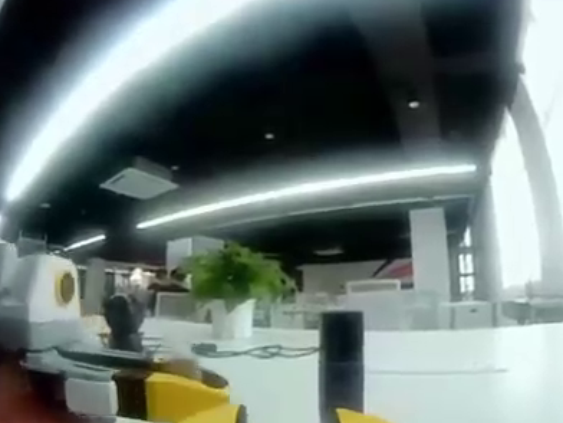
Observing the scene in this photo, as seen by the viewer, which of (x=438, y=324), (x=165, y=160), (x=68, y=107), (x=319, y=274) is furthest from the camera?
(x=319, y=274)

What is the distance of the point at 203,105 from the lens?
9.008 ft

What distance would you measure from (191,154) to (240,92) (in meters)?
1.233

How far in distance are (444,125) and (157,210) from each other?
4318 millimetres

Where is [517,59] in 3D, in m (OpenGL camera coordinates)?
(1.640, 1.211, -1.500)

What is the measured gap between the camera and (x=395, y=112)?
9.047ft

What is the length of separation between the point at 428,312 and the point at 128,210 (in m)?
4.795

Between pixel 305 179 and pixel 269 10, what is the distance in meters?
2.579

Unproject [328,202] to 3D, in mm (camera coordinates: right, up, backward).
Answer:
(712, 149, -4630)

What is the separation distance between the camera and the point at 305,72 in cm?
240.1

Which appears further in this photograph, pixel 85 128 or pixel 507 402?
pixel 85 128

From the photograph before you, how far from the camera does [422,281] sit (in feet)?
14.641

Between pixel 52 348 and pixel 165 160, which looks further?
pixel 165 160

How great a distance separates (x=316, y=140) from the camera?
334.1 cm

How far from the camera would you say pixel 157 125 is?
2.952m

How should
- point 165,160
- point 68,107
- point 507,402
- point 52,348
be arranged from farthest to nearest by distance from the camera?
1. point 165,160
2. point 68,107
3. point 507,402
4. point 52,348

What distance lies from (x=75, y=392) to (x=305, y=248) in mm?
5122

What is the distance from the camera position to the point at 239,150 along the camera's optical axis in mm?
3521

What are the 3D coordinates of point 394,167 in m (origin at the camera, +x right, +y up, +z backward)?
(1.440, 0.604, -3.730)

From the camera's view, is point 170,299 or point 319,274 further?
point 319,274

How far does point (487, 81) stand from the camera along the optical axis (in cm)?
214.8

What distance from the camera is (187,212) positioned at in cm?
461.7

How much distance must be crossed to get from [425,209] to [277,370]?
493.4 cm
